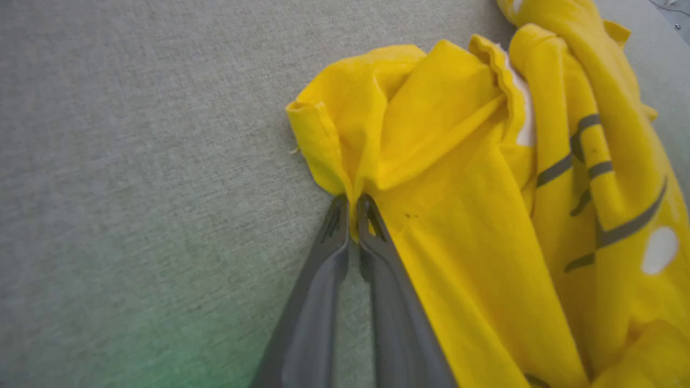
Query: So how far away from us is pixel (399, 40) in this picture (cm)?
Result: About 14.1 centimeters.
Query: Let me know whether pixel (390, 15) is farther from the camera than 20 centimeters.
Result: no
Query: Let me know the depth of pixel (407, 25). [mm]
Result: 146 millimeters from the camera.
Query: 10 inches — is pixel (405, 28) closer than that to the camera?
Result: yes
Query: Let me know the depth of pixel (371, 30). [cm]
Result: Approximately 13.8 centimeters.
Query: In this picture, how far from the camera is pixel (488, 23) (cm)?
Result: 16.4 centimeters, roughly.
